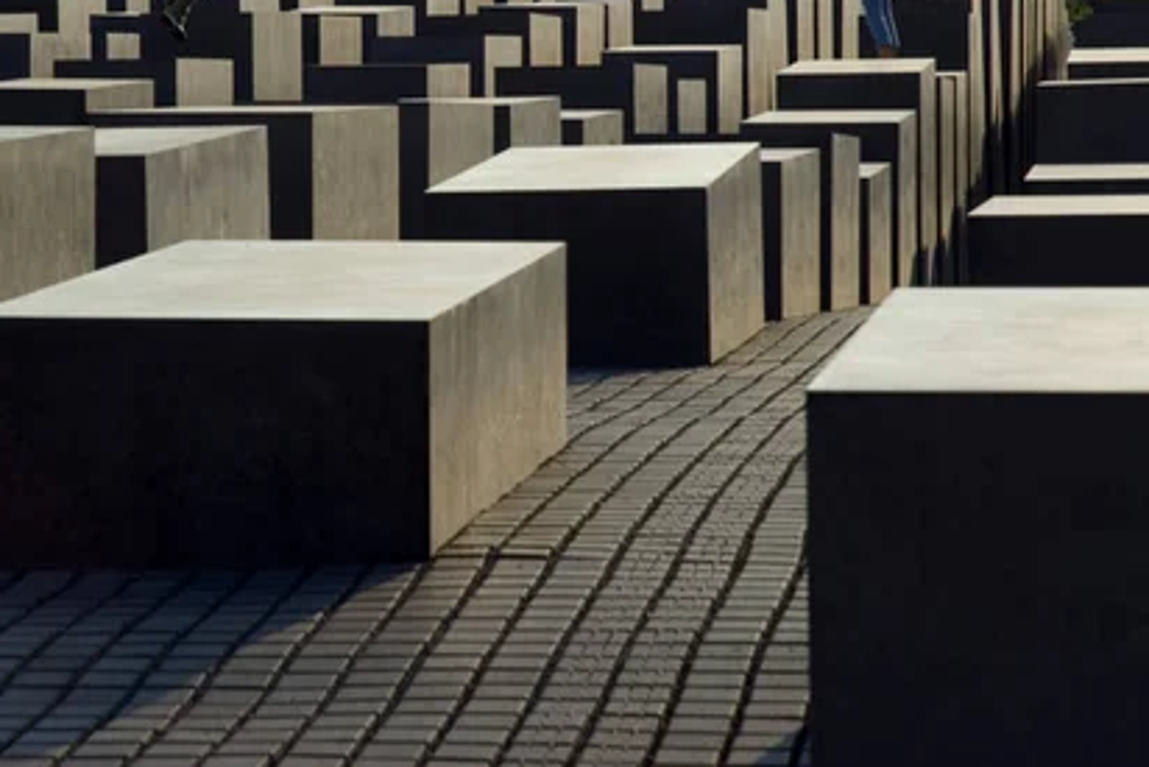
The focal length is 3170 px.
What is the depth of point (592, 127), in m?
19.562
